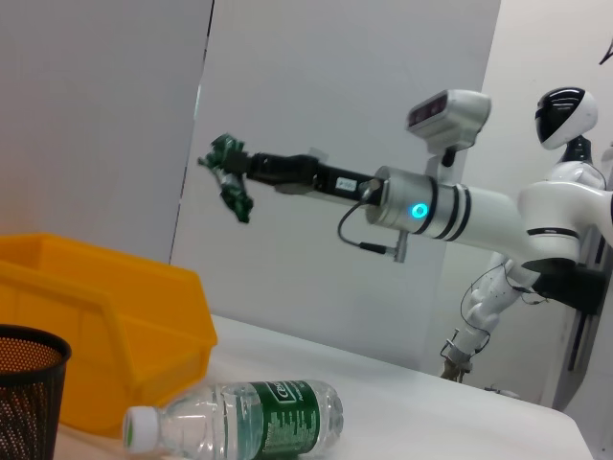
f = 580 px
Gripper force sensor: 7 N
Query: Figure out whether the glossy yellow bin at <115, 316> or the spot at <394, 65> is nearer the camera.
Result: the glossy yellow bin at <115, 316>
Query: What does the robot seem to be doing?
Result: Possibly tidying or sorting items on a table.
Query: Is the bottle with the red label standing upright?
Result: No, its label is green and it's lying down.
Query: How far does the camera sit from the spot at <602, 184> in metres?
Result: about 1.794m
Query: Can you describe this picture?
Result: A white robot with a black face panel reaches an arm over a white table that holds a clear plastic bottle, a yellow bin and a black mesh container.
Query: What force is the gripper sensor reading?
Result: 7 N
